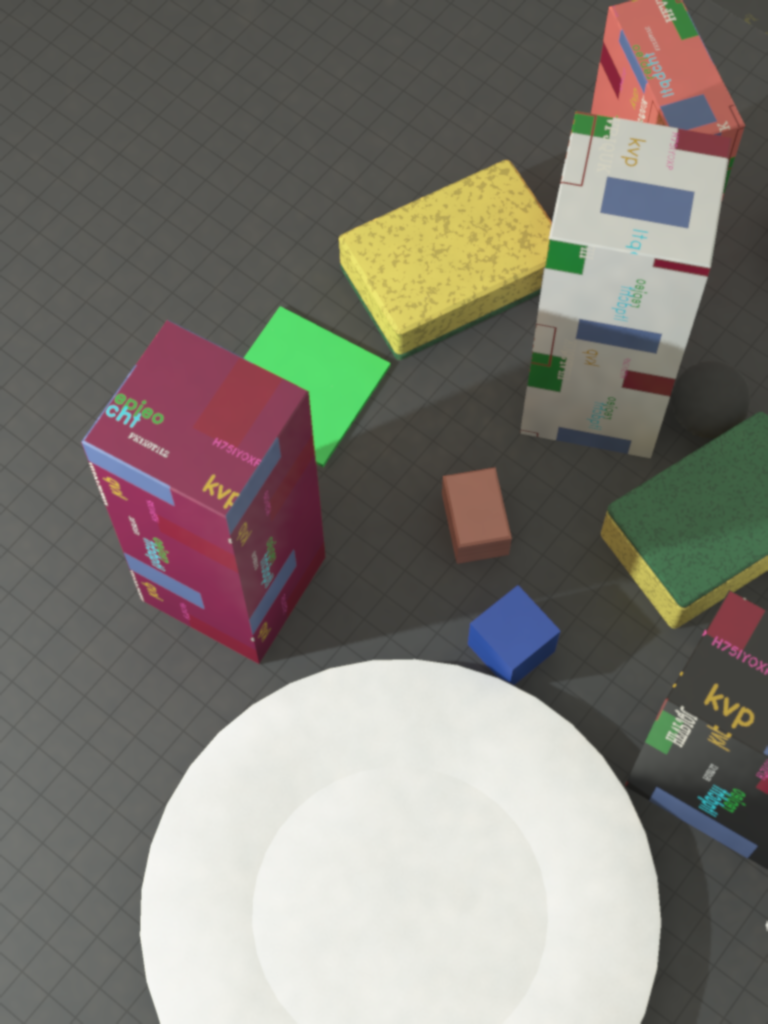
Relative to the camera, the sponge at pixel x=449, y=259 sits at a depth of 980 millimetres.
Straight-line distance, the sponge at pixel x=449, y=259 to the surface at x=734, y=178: 191 millimetres.
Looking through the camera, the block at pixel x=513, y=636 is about 891 millimetres away.
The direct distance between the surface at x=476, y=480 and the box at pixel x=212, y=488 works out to 225 millimetres.
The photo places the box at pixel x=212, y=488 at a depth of 746 millimetres.
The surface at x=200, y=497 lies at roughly 744 millimetres from the camera.
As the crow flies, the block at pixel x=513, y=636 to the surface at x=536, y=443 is 131 millimetres.
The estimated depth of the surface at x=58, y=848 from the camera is 882 millimetres.
